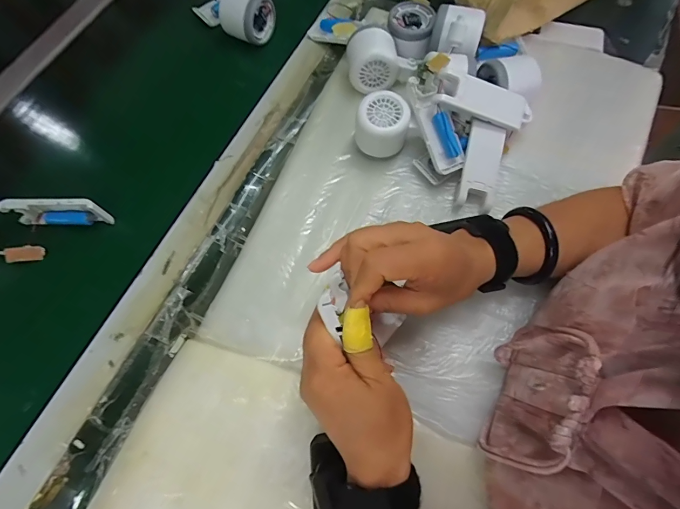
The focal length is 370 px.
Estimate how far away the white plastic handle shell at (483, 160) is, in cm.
40.3
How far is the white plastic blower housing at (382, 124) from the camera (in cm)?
41.5
